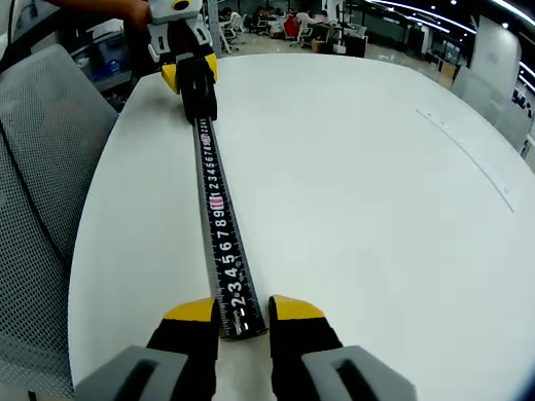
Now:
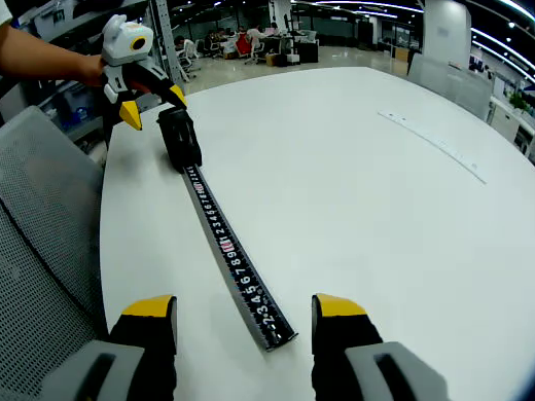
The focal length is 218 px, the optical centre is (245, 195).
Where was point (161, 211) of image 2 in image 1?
[160, 158]
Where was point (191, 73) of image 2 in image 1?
[234, 46]
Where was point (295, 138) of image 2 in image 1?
[323, 112]
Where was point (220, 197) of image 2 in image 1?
[226, 155]
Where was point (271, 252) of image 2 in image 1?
[266, 222]
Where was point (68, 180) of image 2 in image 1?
[77, 117]
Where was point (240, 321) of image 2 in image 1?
[207, 294]
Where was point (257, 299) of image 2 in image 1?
[232, 273]
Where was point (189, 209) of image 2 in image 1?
[190, 160]
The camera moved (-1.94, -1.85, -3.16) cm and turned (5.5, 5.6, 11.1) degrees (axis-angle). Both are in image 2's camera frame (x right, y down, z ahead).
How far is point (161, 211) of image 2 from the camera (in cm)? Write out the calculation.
Match in image 1: (160, 158)
Lens distortion: too large to triangulate
Depth ≈ 26.0 cm
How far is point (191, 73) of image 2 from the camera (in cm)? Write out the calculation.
Match in image 1: (234, 46)
Lens distortion: too large to triangulate
Depth ≈ 429.7 cm
